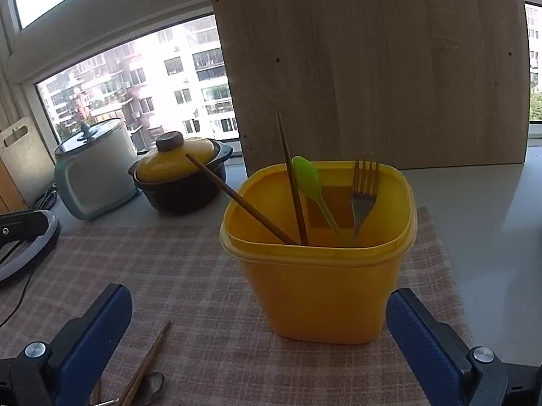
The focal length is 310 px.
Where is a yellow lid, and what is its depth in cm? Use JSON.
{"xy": [166, 163], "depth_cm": 48.5}
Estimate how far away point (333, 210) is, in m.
0.296
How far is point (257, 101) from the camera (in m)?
0.498
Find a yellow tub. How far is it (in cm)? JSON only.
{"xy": [322, 292], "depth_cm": 21.2}
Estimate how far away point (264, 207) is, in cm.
29.2
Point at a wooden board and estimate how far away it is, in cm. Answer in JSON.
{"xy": [388, 46], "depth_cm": 40.6}
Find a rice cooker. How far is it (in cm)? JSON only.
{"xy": [93, 179], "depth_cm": 53.7}
